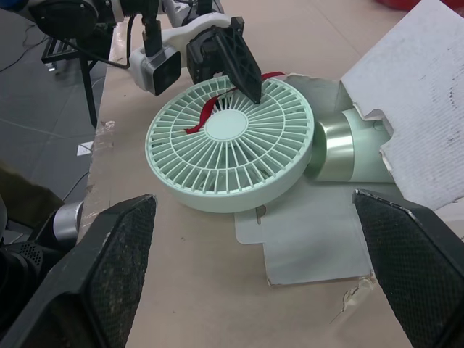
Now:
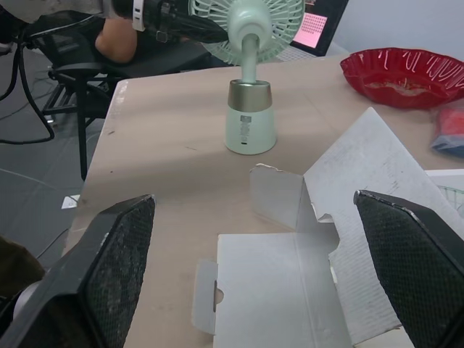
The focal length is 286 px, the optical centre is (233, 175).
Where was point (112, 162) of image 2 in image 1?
[121, 92]
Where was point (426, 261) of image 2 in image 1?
on the gripper
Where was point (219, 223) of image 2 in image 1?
hidden
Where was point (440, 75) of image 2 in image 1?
out of view
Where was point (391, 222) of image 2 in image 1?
on the gripper
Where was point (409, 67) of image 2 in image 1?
out of view
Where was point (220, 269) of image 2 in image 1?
hidden
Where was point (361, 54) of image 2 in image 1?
out of view
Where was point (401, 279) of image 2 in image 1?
on the gripper
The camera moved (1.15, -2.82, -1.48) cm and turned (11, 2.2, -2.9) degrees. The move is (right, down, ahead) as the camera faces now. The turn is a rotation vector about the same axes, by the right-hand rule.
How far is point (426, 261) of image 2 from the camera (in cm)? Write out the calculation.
In image 1: it moves with the camera, so can't triangulate
Depth by eye ≈ 6.5 cm
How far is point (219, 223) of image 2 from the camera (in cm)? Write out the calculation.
In image 1: hidden, so can't triangulate
Depth by eye ≈ 32.3 cm
